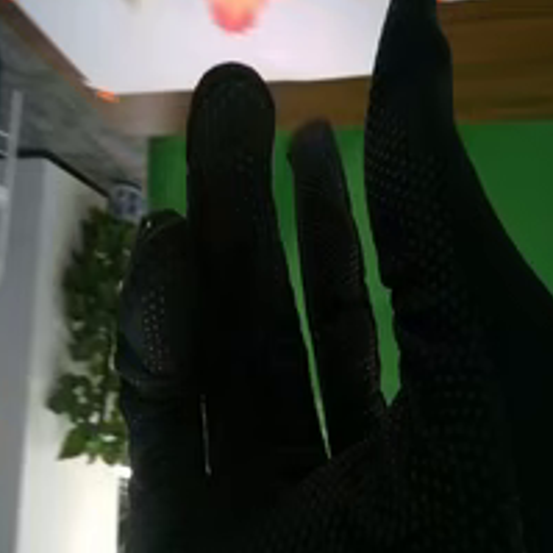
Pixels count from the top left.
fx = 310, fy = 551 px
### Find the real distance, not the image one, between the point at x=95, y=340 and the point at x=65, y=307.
approximately 1.0 ft

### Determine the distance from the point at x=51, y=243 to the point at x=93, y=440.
approximately 3.4 ft

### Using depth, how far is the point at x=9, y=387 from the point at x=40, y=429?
approximately 0.9 ft

